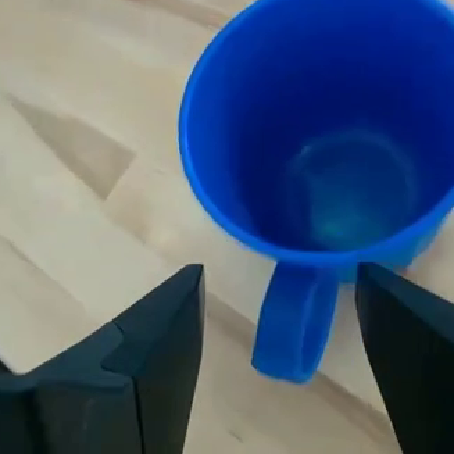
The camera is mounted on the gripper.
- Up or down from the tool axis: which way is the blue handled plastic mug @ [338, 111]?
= up
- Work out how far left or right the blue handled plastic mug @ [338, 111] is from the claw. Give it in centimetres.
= right by 2.8
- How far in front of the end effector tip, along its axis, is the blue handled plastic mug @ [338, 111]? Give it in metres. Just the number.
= 0.085
